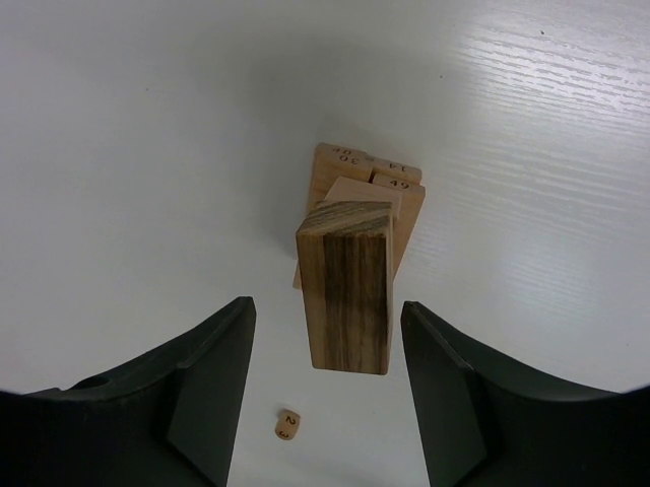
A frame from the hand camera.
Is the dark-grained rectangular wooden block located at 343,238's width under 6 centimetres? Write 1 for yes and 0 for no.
1
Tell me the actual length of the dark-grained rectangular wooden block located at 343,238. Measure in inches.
Around 2.6 inches, longest side.
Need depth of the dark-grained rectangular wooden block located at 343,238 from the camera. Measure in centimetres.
12.9 centimetres, roughly.
